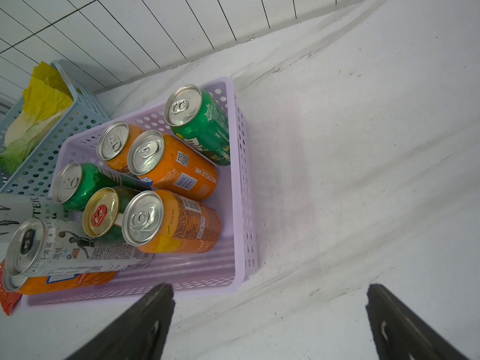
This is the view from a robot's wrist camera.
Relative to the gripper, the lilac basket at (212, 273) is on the left.
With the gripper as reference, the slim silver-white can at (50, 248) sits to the left.
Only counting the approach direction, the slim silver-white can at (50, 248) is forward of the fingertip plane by 3.7 inches.
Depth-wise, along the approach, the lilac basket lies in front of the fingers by 5.6 inches.
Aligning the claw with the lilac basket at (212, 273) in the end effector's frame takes 3.3 inches to the left and 6.1 inches down.
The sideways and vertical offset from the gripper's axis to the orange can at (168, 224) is 4.2 inches to the left and 1.7 inches down.
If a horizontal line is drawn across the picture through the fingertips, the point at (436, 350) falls below it.
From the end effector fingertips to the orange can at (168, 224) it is 6.1 inches.
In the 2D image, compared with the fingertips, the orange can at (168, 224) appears higher.
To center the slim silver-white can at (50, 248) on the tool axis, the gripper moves 9.2 inches to the left and 2.6 inches down.
